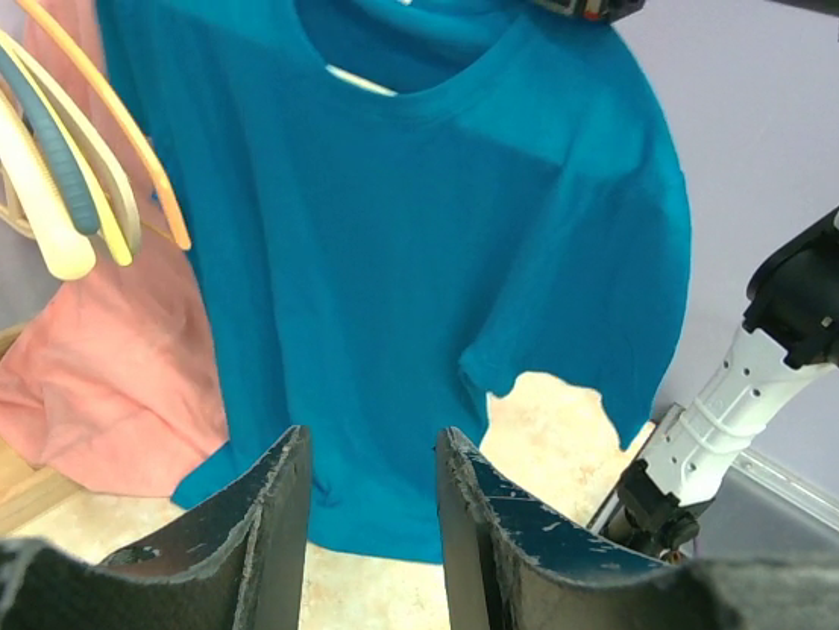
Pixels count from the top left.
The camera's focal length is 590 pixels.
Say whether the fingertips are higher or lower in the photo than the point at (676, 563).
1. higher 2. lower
1
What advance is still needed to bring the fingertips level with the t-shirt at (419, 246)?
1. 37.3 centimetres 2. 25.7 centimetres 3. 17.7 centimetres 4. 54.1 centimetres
2
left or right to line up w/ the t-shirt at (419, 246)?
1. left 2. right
2
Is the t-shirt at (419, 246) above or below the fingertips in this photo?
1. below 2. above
2
